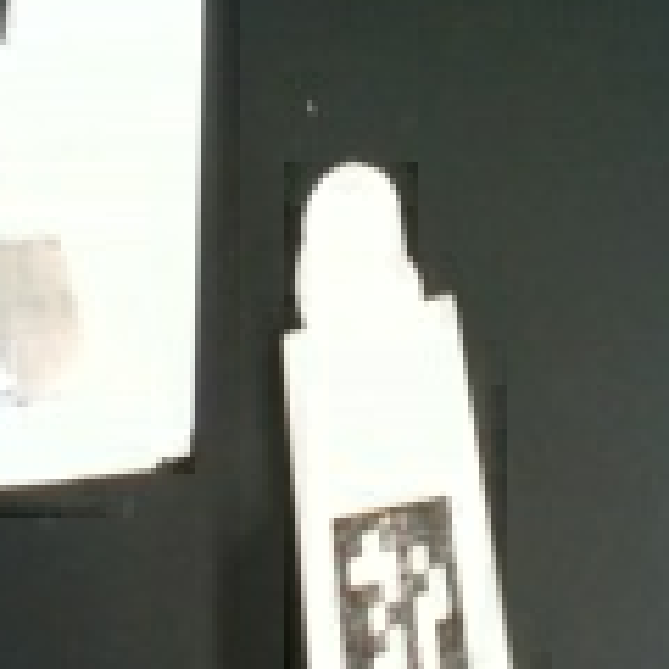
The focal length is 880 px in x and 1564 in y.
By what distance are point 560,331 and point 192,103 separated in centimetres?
9.2

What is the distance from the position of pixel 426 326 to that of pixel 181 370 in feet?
0.200

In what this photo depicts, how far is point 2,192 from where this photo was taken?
0.168 metres

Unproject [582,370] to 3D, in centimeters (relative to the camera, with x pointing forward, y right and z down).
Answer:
(18.4, 5.2, 0.4)

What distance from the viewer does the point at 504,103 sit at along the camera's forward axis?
8.29 inches

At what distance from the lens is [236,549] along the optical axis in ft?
0.568

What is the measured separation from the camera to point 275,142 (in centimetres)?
21.0

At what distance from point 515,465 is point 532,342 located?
0.059 feet

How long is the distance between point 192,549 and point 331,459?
0.139ft

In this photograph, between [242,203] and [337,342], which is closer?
[337,342]

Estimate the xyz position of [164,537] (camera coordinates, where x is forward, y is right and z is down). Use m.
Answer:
(0.175, -0.034, 0.023)

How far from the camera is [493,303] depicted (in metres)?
0.190

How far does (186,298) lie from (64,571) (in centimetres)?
4.3

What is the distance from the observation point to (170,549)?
0.174m

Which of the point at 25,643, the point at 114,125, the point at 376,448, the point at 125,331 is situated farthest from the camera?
the point at 114,125

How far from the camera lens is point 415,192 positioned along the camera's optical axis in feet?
0.664

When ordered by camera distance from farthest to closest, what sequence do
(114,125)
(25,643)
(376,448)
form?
(114,125) > (25,643) > (376,448)

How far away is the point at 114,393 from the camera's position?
0.614 ft

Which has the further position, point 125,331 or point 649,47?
point 649,47

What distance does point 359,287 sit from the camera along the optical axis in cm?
15.9

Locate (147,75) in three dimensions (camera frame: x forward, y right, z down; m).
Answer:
(0.219, -0.046, -0.036)

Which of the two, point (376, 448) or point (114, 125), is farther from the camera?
point (114, 125)

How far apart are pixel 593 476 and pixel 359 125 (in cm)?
7.3
